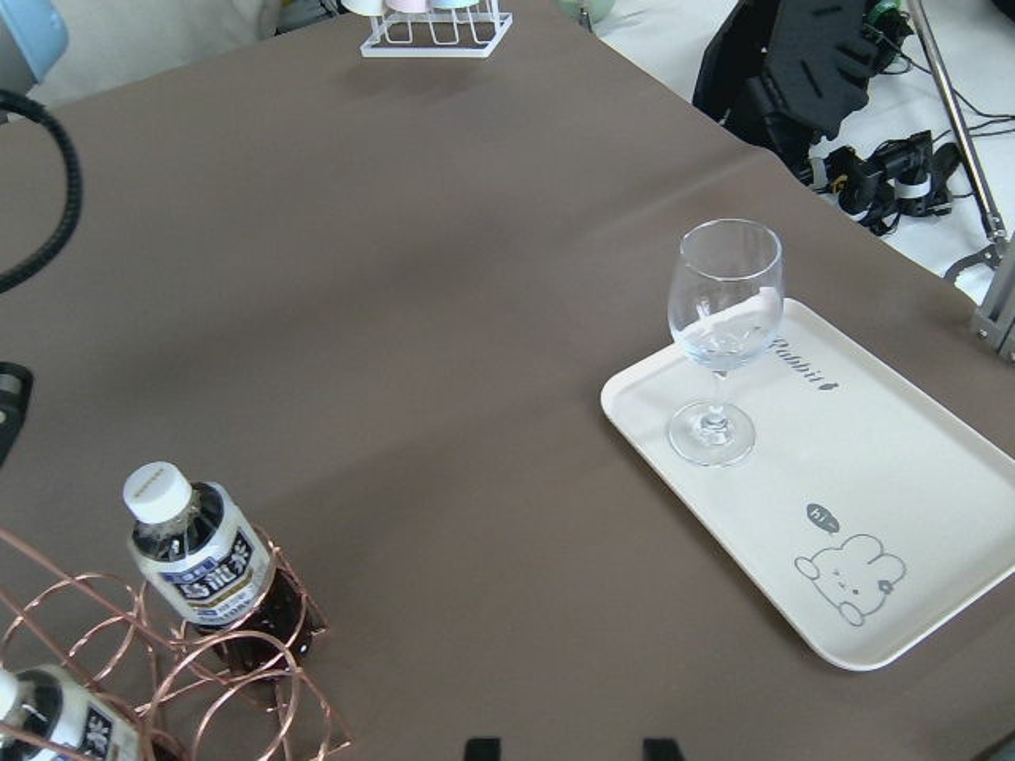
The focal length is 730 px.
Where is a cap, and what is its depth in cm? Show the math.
Position in the image: (156, 490)
Opposite edges: (135, 471), (177, 513)
Size in the image = √((177 − 135)² + (513 − 471)²) = 59 px
True size ≈ 3.2 cm
Depth = focal length × true size / size in the image = 730 × 3.2 / 59 = 39.6 cm
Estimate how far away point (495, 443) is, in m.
0.647
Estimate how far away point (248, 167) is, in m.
1.034
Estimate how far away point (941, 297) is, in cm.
68.6
